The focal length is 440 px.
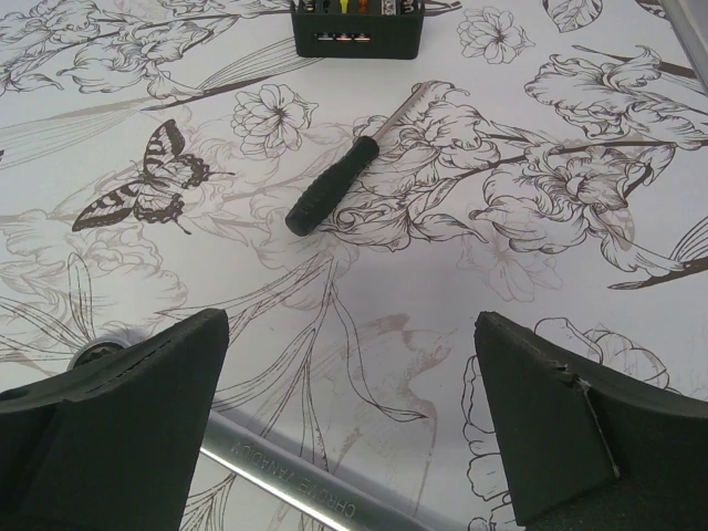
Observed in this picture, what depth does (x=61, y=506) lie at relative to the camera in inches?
2.74

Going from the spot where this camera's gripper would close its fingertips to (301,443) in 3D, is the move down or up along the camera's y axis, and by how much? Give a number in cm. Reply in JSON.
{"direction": "down", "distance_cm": 5.9}

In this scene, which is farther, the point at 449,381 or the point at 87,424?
the point at 449,381

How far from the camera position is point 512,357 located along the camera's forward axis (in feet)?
0.379

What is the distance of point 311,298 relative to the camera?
22.3 cm

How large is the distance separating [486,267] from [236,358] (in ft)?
0.447

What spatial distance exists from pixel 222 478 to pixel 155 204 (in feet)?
0.502

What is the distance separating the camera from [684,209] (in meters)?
0.251

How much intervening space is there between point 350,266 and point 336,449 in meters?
0.091

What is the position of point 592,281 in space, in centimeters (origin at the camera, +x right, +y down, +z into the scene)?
(12.5, 0.7, 22.9)

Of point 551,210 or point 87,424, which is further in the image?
point 551,210

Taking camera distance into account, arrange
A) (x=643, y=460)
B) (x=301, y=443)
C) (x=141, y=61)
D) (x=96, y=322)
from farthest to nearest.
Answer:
(x=141, y=61) → (x=96, y=322) → (x=301, y=443) → (x=643, y=460)

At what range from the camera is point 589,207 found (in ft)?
0.823

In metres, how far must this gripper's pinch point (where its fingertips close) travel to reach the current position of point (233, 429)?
0.081

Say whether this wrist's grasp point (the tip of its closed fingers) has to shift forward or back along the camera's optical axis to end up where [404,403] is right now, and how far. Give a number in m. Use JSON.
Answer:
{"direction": "forward", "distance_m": 0.051}

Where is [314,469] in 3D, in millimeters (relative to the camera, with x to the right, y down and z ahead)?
(-18, 85, 182)

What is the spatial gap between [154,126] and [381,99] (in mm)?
147

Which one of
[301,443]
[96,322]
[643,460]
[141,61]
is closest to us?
[643,460]

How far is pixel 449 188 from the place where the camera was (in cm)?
25.5

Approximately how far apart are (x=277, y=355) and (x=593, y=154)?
225mm

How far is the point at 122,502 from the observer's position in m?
0.084

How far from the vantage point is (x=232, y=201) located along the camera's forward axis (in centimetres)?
24.9

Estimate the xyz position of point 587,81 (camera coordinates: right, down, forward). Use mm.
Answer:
(160, -130, 299)

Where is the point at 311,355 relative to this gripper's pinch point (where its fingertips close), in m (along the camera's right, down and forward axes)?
(-0.017, 0.024, 0.060)

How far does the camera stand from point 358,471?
186mm

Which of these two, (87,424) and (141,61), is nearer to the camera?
(87,424)

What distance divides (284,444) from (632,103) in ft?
0.997
